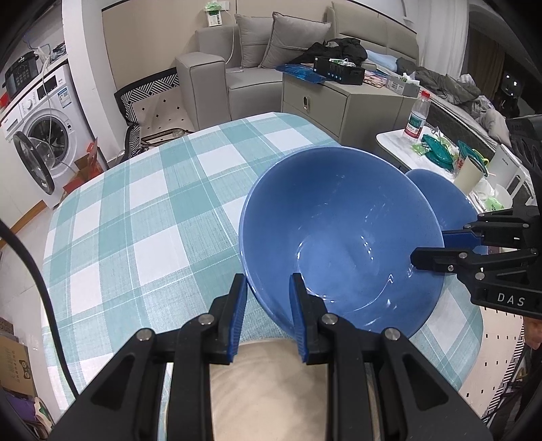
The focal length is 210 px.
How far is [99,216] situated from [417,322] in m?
0.457

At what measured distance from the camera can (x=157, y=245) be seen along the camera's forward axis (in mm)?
257

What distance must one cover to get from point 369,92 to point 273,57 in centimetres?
88.1

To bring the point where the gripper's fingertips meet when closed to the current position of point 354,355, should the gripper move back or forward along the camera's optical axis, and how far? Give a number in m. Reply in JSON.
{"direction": "back", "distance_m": 0.075}

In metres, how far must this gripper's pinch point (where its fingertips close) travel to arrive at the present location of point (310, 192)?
0.095

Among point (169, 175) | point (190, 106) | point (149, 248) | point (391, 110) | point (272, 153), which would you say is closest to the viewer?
point (149, 248)

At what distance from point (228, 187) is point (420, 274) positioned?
0.927ft

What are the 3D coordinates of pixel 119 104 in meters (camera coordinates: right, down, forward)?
(-1.121, -0.906, 1.048)

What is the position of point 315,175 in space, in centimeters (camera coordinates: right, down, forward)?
(4.1, -4.6, 18.2)

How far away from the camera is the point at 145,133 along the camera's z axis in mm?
1292

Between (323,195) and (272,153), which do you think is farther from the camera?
(272,153)

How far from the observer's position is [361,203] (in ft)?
0.631

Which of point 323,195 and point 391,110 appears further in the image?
point 391,110

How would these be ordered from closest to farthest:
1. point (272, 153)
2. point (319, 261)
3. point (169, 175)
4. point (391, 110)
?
point (319, 261) → point (169, 175) → point (272, 153) → point (391, 110)

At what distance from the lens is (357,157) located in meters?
0.174

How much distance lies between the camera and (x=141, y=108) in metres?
1.231

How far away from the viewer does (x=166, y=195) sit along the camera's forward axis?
1.021ft

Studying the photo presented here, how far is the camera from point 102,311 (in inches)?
7.62

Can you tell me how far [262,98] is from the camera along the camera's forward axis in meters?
0.984

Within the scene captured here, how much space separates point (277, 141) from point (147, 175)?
0.878 feet

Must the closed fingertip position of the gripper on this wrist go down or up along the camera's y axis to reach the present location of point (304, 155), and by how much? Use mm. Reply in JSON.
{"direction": "up", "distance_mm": 95}

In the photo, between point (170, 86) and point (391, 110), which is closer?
point (391, 110)

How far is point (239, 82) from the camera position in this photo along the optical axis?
92.2cm

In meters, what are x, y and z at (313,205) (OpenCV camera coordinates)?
(0.041, -0.019, 0.195)

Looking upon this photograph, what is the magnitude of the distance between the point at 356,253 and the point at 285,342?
0.110 metres

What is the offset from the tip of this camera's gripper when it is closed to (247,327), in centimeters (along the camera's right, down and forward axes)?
(-2.4, 7.4, 7.1)

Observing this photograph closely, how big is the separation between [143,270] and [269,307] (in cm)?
20.7
